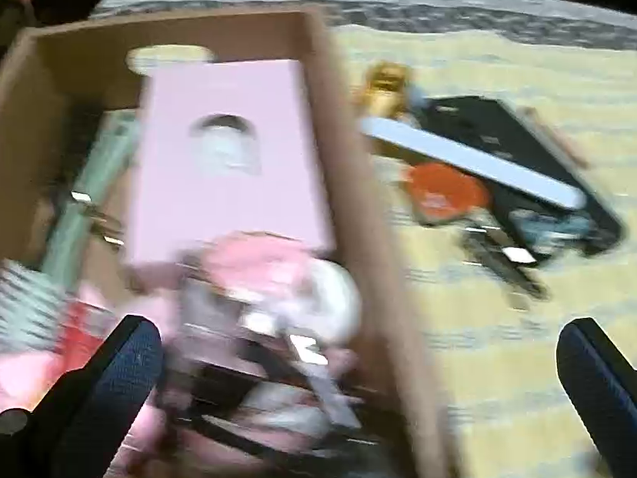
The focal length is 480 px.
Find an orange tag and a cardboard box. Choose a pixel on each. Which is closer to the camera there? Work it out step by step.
Orange tag: pixel (445, 193), depth ~ 32.2 cm
Cardboard box: pixel (8, 162), depth ~ 23.8 cm
Compare the depths: 23.8 < 32.2
Closer: cardboard box
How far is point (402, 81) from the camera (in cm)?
38.6
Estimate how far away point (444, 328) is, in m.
0.273
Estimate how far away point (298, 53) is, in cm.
34.5
